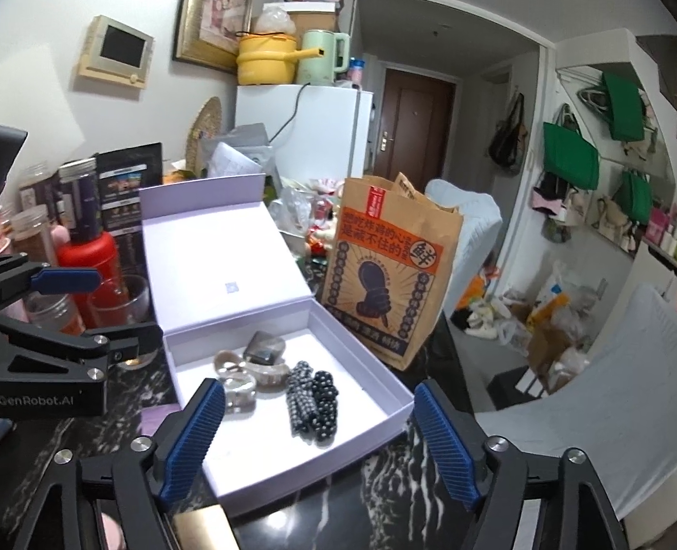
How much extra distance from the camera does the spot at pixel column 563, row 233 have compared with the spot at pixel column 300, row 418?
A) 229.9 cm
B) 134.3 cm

B)

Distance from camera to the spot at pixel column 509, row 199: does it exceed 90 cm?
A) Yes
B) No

A)

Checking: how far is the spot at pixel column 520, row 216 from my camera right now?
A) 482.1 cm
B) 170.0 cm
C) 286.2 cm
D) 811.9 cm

B)

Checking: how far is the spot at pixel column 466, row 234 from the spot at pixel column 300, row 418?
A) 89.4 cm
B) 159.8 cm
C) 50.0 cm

C)

